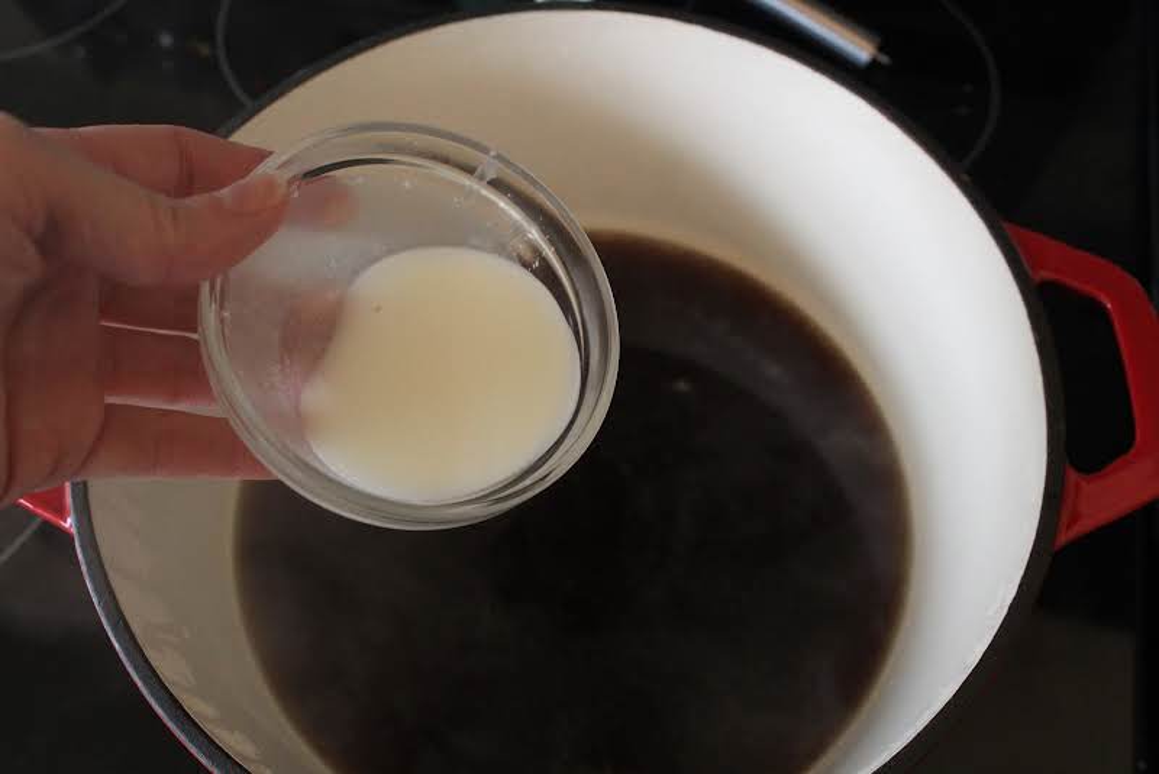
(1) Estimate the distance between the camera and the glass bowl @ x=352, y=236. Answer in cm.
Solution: 37.2 cm
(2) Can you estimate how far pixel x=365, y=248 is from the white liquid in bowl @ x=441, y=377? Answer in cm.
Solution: 4.4 cm
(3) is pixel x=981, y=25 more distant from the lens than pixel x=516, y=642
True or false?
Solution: True
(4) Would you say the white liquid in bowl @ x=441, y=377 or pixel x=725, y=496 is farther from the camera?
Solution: Pixel x=725, y=496
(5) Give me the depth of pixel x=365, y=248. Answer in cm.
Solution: 37.1 cm
